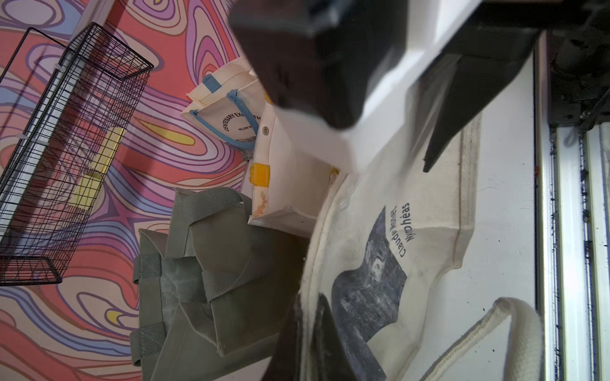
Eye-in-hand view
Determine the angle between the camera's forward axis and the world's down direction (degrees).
36
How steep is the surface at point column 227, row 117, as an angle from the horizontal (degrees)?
86
